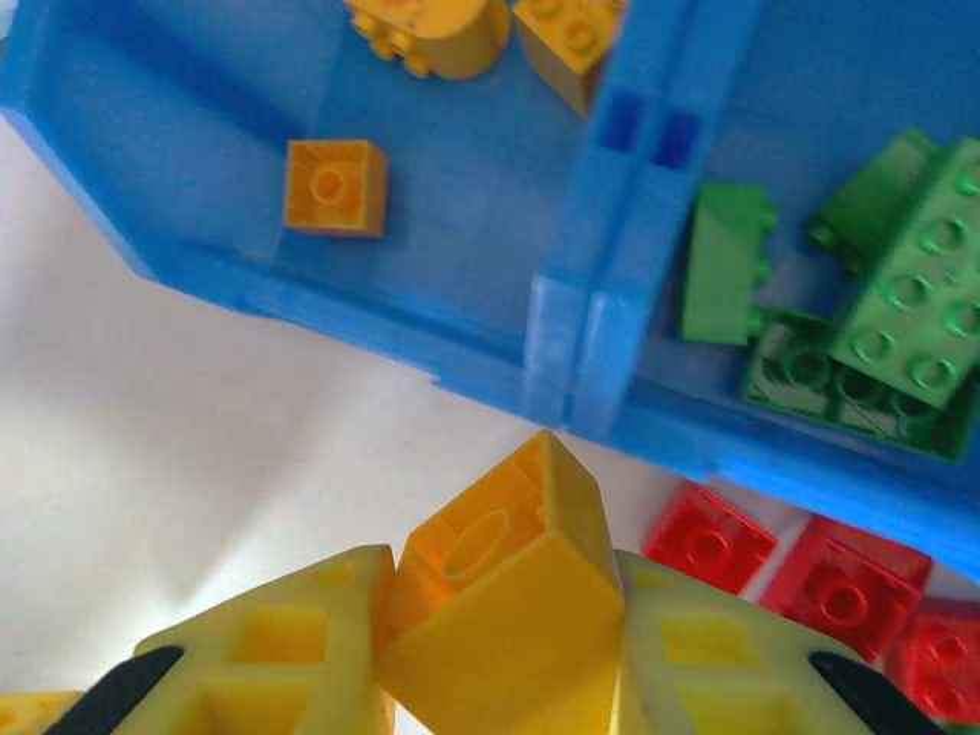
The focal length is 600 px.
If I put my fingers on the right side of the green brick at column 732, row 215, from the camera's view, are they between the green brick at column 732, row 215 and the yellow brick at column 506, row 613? No.
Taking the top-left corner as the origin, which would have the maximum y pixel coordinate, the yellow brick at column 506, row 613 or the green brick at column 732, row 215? The yellow brick.
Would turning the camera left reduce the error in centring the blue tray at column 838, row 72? No.
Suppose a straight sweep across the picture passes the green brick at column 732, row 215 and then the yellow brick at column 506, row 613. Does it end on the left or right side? Left.
